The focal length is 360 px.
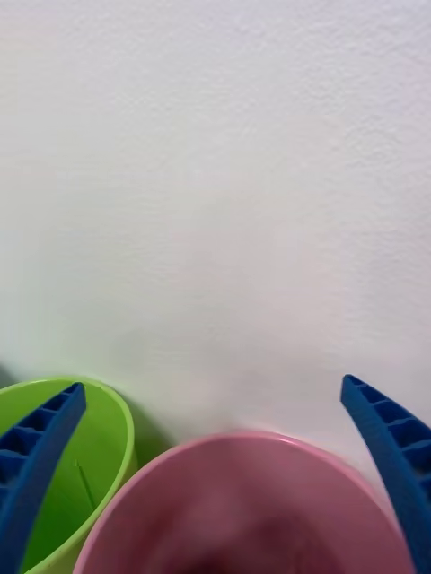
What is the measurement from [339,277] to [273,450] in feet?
0.422

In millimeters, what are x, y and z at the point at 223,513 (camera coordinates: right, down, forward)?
(8, 162, 253)

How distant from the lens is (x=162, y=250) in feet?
0.715

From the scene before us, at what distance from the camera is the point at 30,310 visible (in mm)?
308

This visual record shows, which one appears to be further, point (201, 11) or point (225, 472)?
point (225, 472)

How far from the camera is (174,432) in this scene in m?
0.289

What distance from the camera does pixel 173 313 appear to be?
23.6 cm

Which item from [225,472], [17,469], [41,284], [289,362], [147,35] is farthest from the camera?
[41,284]

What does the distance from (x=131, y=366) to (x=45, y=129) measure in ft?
0.581

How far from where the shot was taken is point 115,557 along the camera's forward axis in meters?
0.198

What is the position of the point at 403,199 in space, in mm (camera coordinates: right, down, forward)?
(82, -39, 150)

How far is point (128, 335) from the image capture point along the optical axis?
26.6cm

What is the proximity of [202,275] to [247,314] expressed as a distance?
0.116ft

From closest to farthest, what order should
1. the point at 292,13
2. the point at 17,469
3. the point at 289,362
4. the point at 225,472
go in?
the point at 17,469
the point at 292,13
the point at 289,362
the point at 225,472

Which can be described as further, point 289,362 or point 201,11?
point 289,362

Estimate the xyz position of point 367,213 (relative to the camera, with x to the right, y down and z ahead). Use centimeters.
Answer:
(7.0, -3.5, 15.9)

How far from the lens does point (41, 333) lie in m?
0.315

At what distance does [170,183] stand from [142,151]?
24 mm

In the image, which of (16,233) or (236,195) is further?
(16,233)

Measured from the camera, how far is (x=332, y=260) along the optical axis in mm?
175

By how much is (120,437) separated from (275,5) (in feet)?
0.967

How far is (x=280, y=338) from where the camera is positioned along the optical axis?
0.682 feet

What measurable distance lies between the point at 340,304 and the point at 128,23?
0.573 ft
